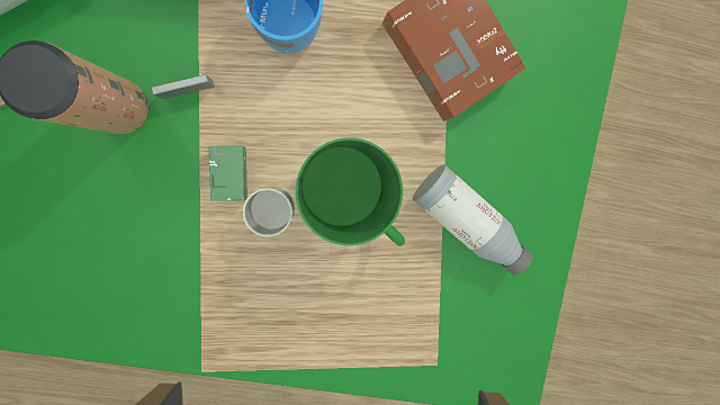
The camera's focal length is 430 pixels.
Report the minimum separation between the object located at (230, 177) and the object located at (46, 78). 7 cm
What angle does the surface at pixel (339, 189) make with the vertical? 90 degrees
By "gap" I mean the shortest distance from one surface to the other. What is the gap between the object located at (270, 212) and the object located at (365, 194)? 1 cm
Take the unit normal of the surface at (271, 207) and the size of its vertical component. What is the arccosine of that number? 0 degrees
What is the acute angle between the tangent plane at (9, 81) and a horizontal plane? 0 degrees
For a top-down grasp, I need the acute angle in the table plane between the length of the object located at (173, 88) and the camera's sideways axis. 15 degrees
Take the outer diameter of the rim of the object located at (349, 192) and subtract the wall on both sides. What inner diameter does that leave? 8 cm
